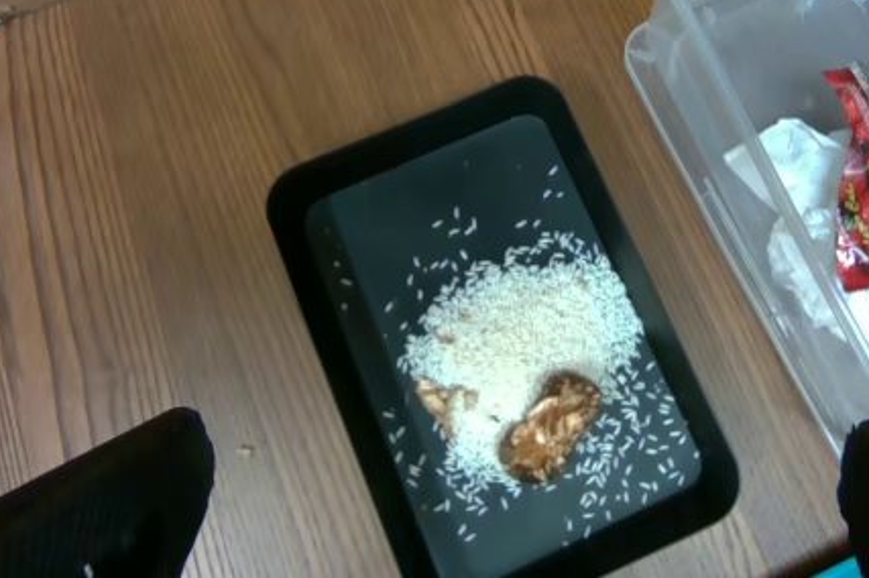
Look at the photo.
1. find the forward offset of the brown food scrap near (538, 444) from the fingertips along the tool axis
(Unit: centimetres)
21.2 centimetres or so.
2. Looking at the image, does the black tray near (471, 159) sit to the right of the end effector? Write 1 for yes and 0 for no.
0
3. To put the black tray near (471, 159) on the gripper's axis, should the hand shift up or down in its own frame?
To aim directly at the black tray near (471, 159), the end effector must shift, in its own frame, down.
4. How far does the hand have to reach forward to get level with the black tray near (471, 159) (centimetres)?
32.4 centimetres from the fingertips.
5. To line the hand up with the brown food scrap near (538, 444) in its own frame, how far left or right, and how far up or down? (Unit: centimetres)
You'd move 0.5 centimetres to the right and 21.4 centimetres down.
